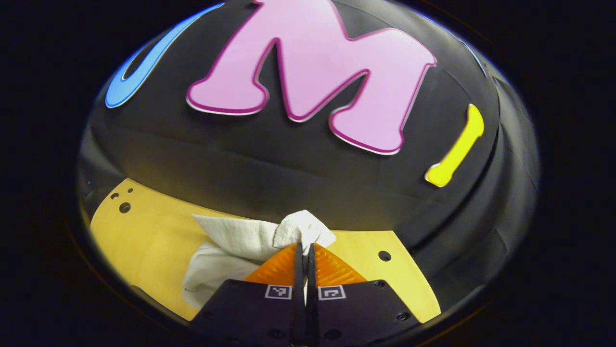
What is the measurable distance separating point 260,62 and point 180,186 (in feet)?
1.109

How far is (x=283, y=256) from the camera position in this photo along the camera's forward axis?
0.357 ft

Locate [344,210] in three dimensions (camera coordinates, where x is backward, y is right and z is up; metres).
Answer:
(-0.346, 0.086, -0.092)

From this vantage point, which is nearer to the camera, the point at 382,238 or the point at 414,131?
the point at 414,131

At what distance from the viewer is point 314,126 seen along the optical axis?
0.200m

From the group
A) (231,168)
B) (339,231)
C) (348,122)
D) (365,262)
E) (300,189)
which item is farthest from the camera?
(339,231)

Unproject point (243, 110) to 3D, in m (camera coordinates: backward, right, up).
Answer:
(-0.171, -0.084, 0.097)

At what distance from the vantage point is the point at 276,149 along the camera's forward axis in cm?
22.1

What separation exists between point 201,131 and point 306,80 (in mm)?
170

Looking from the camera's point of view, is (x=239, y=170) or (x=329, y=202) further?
(x=329, y=202)

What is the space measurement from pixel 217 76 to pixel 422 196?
53.6 centimetres

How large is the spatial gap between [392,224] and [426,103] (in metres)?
0.428

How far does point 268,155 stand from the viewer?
0.745ft

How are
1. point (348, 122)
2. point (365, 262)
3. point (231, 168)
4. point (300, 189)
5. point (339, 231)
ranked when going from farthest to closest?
point (339, 231) > point (365, 262) > point (300, 189) > point (231, 168) > point (348, 122)

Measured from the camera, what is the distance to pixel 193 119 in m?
0.168

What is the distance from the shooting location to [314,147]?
22.4 centimetres

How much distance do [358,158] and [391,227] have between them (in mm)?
381

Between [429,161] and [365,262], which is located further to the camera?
[365,262]

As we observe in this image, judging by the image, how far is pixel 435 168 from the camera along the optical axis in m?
0.274

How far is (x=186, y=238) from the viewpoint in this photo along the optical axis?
251 millimetres

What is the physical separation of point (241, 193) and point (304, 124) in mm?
194

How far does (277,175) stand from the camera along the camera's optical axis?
0.257 m

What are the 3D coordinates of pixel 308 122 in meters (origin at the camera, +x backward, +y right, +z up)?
(-0.196, 0.002, 0.083)
